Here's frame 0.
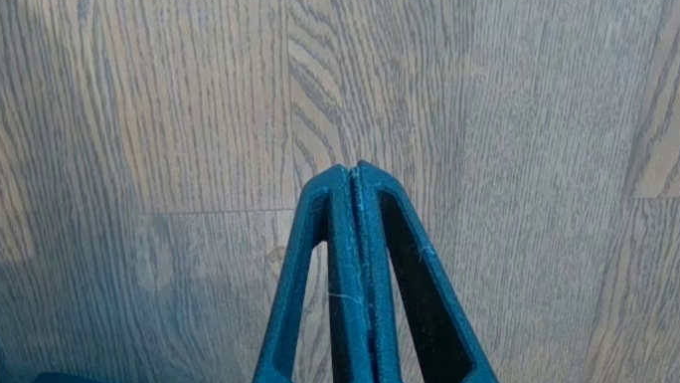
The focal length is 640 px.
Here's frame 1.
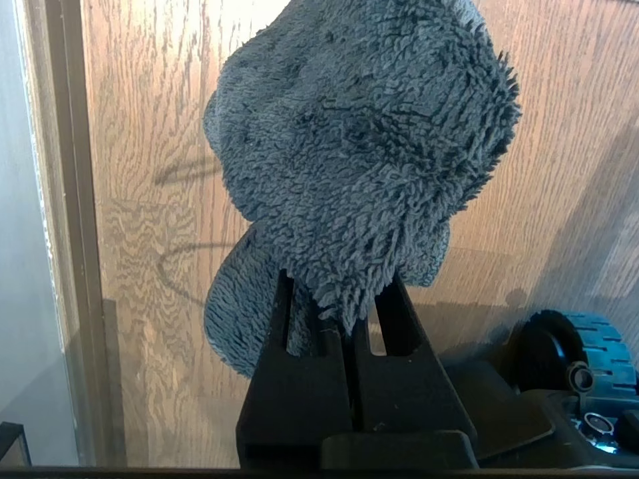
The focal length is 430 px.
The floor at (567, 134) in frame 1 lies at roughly 0.477 metres from the camera.
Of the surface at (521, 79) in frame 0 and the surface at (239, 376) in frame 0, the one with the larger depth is the surface at (239, 376) in frame 0.
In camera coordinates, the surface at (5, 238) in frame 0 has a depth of 0.496 metres.
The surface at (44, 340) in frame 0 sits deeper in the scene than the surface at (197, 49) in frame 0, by 0.102 metres.
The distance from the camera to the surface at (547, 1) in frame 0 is 0.433 metres.
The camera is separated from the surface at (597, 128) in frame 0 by 0.472 metres.
